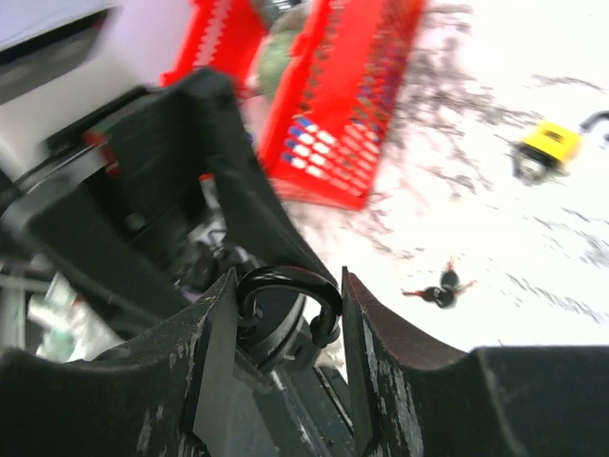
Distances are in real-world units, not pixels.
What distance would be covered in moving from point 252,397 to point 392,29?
56.5 centimetres

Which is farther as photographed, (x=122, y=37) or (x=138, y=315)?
(x=122, y=37)

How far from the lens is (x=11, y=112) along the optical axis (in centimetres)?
12.1

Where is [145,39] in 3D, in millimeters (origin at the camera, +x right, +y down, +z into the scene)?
(-289, -340, 659)

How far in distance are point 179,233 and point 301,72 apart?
10.56 inches

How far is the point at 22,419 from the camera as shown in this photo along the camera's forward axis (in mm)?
30

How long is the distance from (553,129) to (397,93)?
24.3 centimetres

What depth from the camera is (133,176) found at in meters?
0.15

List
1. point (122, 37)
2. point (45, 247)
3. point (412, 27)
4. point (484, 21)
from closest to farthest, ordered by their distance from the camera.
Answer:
1. point (45, 247)
2. point (484, 21)
3. point (412, 27)
4. point (122, 37)

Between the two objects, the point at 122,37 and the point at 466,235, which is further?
the point at 122,37

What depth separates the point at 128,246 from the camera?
14.1 centimetres

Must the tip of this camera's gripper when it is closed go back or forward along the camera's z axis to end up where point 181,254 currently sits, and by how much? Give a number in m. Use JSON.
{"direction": "forward", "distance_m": 0.056}

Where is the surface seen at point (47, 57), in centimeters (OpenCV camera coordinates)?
(-7.9, -5.3, 11.2)

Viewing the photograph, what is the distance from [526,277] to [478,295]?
0.183 feet

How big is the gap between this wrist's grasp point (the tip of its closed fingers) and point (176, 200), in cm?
7.5

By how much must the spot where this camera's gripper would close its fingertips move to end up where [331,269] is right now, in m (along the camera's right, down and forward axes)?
(0.045, 0.042, 0.439)

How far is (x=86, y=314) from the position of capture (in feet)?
2.61

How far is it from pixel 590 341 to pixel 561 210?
0.450ft

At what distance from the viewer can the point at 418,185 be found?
0.53 m

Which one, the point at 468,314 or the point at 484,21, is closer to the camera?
the point at 468,314

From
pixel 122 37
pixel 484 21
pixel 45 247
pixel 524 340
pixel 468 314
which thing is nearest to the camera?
pixel 45 247

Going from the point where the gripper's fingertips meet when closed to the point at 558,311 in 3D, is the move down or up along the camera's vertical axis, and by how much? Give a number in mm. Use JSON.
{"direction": "down", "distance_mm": 65}

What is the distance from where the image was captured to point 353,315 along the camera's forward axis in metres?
0.10

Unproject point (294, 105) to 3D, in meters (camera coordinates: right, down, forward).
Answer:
(-0.013, -0.134, 0.400)

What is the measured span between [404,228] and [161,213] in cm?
40.4

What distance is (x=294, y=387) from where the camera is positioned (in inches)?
22.52

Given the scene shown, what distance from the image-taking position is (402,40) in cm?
56.7
